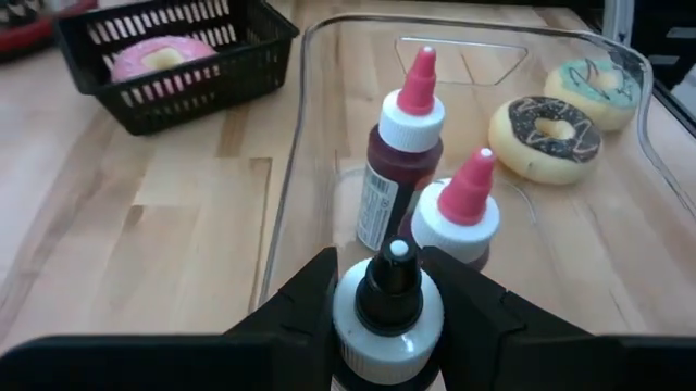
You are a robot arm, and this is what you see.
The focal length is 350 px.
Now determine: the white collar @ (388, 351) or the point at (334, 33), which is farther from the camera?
point at (334, 33)
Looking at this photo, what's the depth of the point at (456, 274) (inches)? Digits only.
3.3
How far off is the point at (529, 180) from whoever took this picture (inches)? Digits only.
10.4
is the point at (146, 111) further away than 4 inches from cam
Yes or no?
Yes.
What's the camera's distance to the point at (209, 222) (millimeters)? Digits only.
224
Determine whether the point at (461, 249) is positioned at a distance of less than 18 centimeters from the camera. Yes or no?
Yes.
